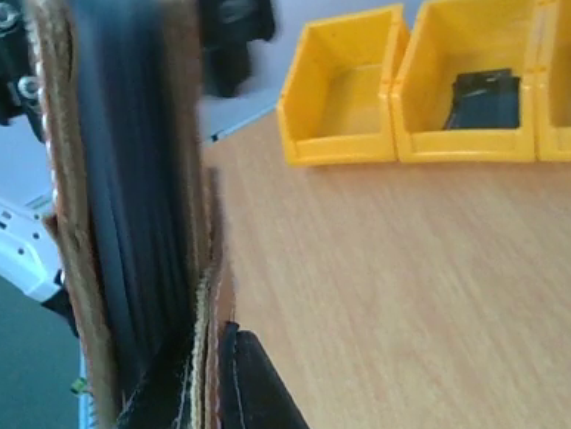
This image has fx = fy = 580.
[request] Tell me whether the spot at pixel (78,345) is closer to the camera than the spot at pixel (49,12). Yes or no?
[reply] No.
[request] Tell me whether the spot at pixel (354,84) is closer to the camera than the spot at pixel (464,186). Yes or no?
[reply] No.
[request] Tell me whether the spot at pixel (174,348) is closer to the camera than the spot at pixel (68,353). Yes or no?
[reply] Yes.
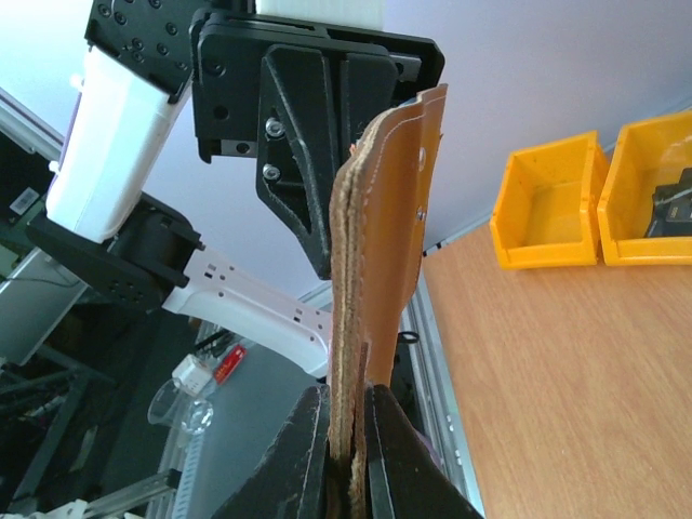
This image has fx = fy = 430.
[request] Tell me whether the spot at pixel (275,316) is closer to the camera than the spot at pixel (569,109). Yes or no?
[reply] Yes.
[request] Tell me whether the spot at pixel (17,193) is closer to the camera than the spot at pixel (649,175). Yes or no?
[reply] No.
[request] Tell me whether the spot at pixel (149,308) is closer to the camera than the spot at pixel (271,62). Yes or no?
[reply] No.
